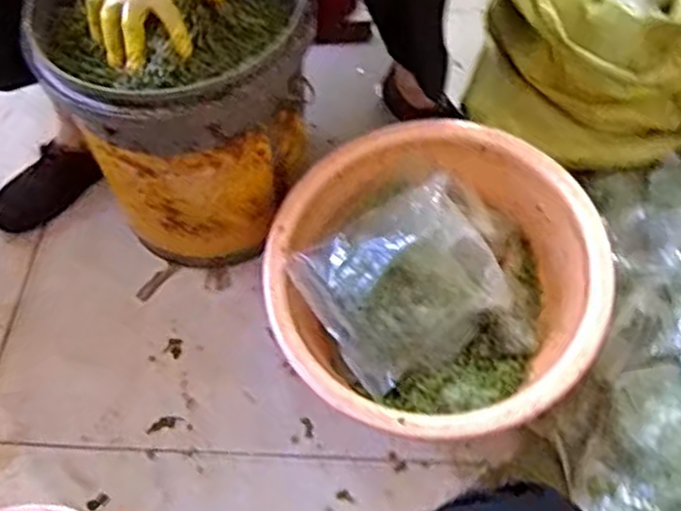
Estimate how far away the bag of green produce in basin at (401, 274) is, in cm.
86.1
